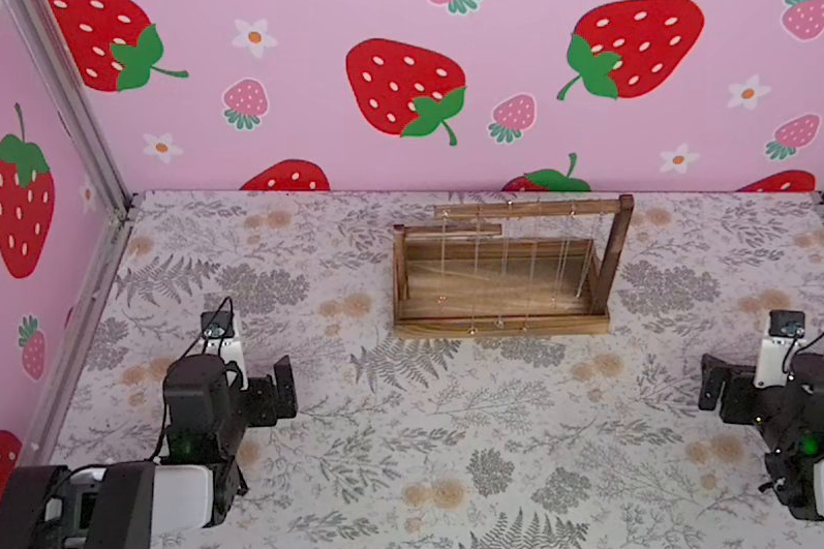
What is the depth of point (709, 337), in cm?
107.1
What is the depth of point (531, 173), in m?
1.24
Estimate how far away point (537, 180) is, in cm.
125.3
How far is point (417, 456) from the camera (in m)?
0.95
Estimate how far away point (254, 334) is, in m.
1.07
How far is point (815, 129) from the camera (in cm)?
118.3
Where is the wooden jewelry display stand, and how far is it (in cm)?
(482, 269), 115.4 cm
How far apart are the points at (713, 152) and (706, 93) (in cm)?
12.3
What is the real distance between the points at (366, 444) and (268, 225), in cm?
41.9
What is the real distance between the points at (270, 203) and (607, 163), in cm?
55.7
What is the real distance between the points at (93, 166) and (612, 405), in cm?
86.5
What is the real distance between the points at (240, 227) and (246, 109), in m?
0.19
